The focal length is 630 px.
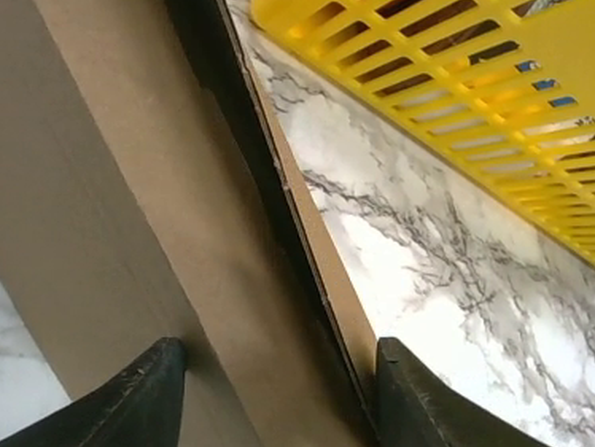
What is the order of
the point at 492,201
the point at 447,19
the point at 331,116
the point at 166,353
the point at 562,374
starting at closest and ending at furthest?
the point at 166,353
the point at 447,19
the point at 331,116
the point at 492,201
the point at 562,374

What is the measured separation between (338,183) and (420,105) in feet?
0.193

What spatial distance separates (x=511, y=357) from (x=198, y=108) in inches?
13.40

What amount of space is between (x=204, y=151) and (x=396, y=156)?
0.799 feet

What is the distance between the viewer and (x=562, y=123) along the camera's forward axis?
0.312 meters

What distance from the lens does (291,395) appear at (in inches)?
5.76

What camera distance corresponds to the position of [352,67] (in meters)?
0.316

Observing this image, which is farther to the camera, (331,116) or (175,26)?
(331,116)

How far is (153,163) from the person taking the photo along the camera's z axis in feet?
0.438

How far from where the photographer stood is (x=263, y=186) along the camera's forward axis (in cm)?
14.7

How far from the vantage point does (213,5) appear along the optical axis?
0.135 meters

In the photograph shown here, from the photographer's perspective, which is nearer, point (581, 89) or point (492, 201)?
point (581, 89)

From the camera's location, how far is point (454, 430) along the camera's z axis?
3.44 inches

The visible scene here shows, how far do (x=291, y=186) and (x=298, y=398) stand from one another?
0.050 meters

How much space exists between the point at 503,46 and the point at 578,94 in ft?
0.130

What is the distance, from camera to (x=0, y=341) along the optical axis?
0.229 m

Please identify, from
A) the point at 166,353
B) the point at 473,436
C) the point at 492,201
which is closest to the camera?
the point at 473,436

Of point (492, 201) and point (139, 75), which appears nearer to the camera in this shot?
point (139, 75)

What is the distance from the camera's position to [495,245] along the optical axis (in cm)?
41.7

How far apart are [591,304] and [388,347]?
410 millimetres

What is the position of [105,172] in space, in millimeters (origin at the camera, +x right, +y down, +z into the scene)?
(-41, -11, 135)

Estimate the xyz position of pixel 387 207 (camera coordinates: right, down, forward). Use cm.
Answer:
(5.1, -0.9, 36.0)

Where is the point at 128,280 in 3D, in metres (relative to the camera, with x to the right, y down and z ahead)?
(-0.041, 0.014, 0.152)
